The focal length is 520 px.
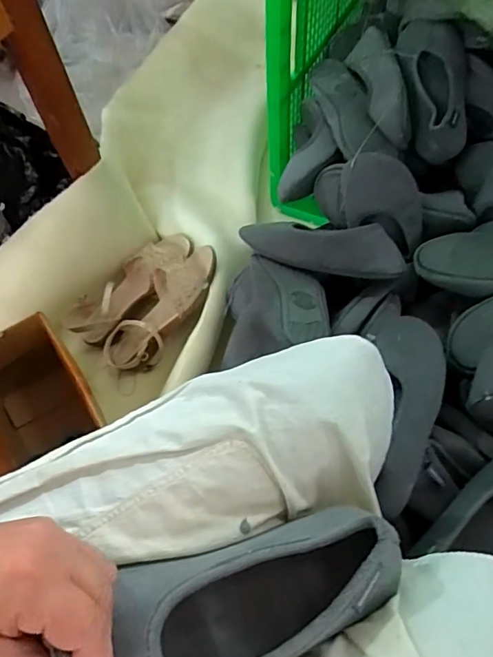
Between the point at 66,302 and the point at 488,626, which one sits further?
the point at 66,302

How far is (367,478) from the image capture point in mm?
367

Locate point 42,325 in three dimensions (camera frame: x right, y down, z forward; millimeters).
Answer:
(-296, -4, 757)

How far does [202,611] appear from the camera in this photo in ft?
1.09

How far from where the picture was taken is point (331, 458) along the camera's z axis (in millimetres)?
365

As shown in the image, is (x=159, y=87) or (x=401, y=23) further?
(x=159, y=87)

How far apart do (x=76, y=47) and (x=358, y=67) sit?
0.66 meters

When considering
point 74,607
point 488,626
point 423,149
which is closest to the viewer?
point 74,607

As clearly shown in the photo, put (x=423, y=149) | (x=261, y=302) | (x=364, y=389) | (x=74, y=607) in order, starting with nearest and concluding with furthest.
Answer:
(x=74, y=607) < (x=364, y=389) < (x=261, y=302) < (x=423, y=149)

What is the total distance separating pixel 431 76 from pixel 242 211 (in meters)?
0.44

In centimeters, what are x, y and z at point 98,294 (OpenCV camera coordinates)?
(-25.0, -5.8, 88.4)

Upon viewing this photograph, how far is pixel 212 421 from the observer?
0.36 metres

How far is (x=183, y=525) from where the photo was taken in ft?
1.13

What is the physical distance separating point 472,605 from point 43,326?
0.64 m

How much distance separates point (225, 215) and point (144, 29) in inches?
23.54

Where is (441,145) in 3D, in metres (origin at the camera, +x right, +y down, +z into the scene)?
(0.271, -0.255, 0.727)

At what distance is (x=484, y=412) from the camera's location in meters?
0.62

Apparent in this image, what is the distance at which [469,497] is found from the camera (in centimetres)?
56.9

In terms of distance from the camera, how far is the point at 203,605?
336 millimetres

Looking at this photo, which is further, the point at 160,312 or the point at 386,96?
the point at 160,312

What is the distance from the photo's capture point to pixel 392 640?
0.988 feet

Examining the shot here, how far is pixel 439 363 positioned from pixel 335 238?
0.21 m

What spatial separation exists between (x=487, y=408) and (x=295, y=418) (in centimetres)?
35.0
